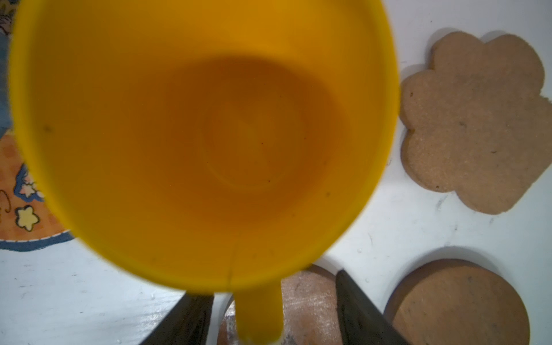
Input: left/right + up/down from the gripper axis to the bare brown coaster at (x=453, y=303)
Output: right by 5.2 inches / down by 2.3 inches
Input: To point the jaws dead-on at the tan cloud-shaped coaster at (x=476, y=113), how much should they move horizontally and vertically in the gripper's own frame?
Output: right by 5.7 inches / up by 2.4 inches
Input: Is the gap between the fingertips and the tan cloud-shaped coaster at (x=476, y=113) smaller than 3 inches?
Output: no
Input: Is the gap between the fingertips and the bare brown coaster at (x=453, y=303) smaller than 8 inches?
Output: yes
